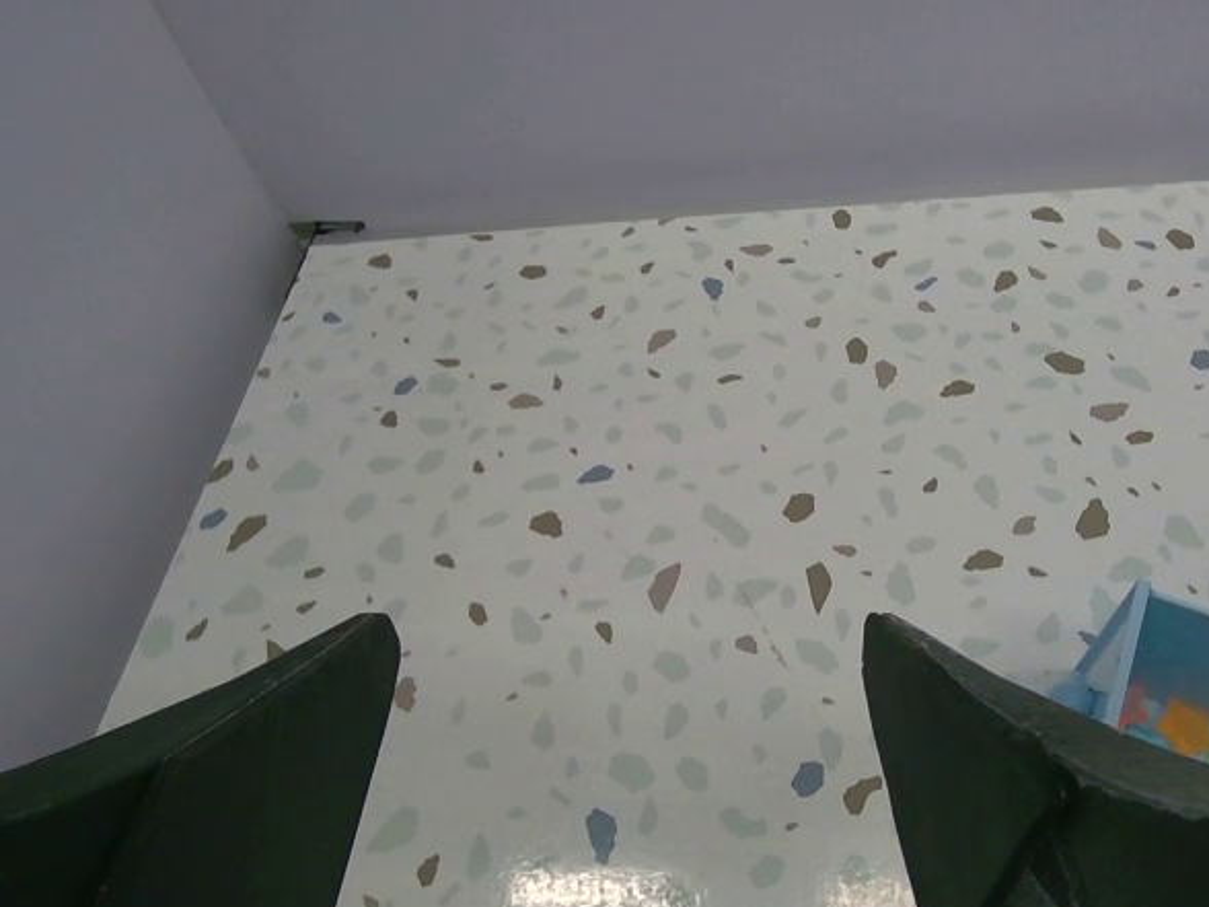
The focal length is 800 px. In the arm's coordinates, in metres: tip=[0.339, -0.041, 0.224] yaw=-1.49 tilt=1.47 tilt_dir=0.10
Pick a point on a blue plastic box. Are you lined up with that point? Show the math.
Blue plastic box: at (1162, 652)
Where the gripper would land if lowered vertically: (718, 869)
Offset right in the image ~ 0.178 m
Offset up in the image ~ 0.064 m
Image right, in the arm's axes = (cos(yaw), sin(yaw)) = (cos(-1.49), sin(-1.49)) = (0.081, -0.997)
Image up, in the arm's axes = (-sin(yaw), cos(yaw)) = (0.997, 0.081)
Move = offset right * image right + offset up * image up = 0.178 * (0.081, -0.997) + 0.064 * (0.997, 0.081) = (0.078, -0.172) m
New position = tip + move = (0.339, -0.041) + (0.078, -0.172) = (0.417, -0.213) m
Length of the move = sqrt(0.078**2 + (-0.172)**2) = 0.189 m
Lined up (within 0.02 m)? 0.189 >= 0.02, so no
